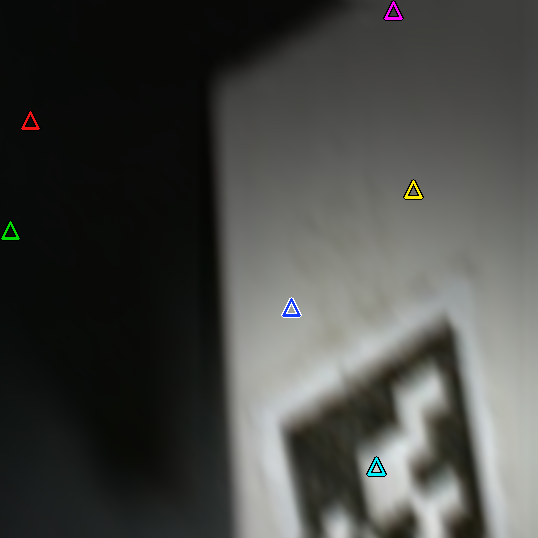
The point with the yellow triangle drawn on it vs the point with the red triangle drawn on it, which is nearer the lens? the point with the yellow triangle drawn on it
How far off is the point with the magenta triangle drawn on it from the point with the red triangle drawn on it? 6 centimeters
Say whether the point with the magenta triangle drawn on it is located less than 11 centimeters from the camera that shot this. yes
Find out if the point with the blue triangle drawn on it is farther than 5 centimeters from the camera yes
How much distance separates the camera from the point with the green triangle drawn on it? 10 centimeters
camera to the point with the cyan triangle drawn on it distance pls 7 centimeters
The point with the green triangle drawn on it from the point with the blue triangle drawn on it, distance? 5 centimeters
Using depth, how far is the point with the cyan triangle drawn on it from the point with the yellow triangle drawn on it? 2 centimeters
